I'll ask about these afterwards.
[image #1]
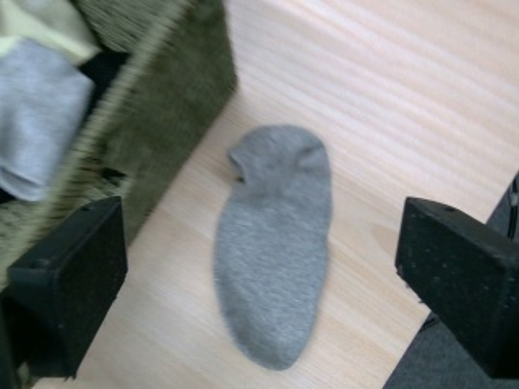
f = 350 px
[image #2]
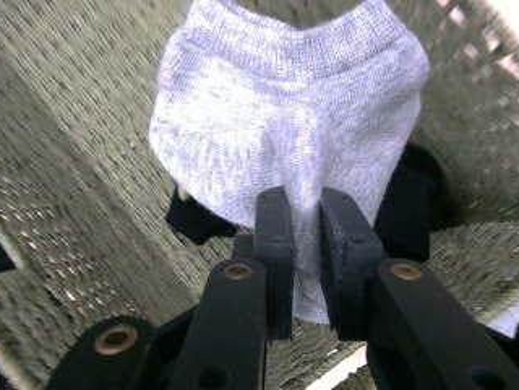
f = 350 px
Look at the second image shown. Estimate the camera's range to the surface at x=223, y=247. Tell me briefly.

Roughly 0.267 metres from the viewpoint.

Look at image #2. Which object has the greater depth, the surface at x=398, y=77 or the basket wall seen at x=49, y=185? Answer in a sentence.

The more distant is the basket wall seen at x=49, y=185.

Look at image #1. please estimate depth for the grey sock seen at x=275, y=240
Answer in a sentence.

It's roughly 0.238 metres from the lens.

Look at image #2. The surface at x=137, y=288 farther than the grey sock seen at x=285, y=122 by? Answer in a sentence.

The gap is 0.178 metres.

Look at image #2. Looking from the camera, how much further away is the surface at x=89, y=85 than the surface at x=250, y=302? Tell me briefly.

Something like 0.210 metres.

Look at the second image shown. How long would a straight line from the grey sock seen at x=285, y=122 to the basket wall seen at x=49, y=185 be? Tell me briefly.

Around 0.249 metres, point to point.

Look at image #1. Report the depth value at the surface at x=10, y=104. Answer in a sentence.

It's about 0.191 metres away.

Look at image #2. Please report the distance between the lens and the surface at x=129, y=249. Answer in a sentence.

The camera is 0.274 metres from the surface at x=129, y=249.

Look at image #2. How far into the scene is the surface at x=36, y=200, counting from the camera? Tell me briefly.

About 0.260 metres from the camera.

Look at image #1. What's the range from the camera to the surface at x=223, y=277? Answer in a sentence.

The depth is 0.239 metres.

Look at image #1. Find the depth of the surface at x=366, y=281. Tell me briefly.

Depth: 0.237 metres.

